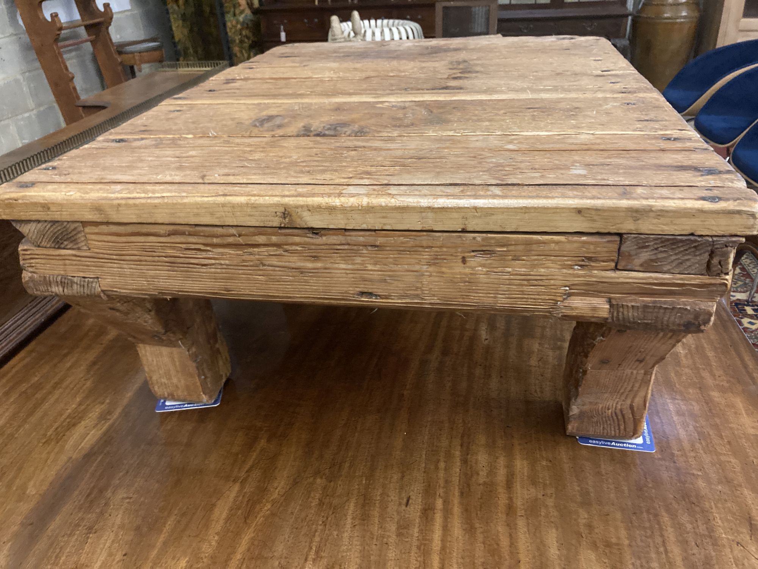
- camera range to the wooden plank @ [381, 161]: 79.5 cm
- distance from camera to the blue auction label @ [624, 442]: 92.5 cm
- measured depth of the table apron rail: 75.9 cm
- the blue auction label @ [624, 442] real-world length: 8.8 cm
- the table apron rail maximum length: 70.0 cm
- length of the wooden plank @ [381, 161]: 76.1 cm
